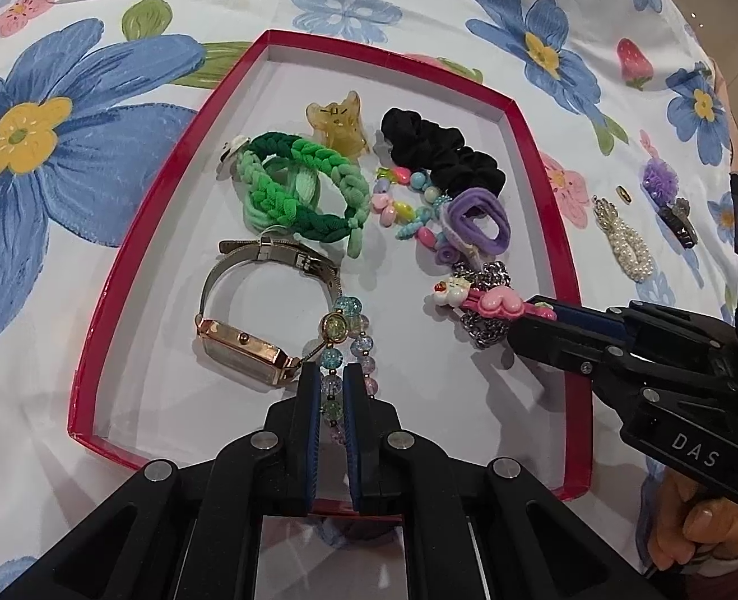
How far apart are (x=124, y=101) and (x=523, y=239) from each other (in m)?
0.272

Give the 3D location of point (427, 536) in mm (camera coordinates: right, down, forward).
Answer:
(12, 43, 52)

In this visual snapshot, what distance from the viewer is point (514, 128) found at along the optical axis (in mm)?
238

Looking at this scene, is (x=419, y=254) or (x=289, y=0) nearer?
(x=419, y=254)

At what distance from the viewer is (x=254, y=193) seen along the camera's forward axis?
0.149 metres

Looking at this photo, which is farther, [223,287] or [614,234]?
[614,234]

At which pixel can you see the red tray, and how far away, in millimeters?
[573,277], 168 millimeters

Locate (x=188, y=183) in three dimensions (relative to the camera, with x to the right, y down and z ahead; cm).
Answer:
(-8.7, -5.7, 14.5)

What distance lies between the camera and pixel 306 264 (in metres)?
0.152

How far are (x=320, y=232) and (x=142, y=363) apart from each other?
9.2 centimetres

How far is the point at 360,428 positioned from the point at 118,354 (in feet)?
0.320

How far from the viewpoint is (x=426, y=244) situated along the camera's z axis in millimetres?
179

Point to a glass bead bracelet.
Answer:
[346,330]

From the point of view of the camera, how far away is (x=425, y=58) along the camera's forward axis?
0.268 m

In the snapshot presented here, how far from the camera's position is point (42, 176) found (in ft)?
0.386

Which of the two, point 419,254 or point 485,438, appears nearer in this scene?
point 485,438

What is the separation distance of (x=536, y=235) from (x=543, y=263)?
0.84 inches

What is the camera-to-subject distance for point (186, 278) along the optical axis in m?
0.133

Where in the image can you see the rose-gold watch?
(248,344)

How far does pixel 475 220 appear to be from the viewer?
0.655ft
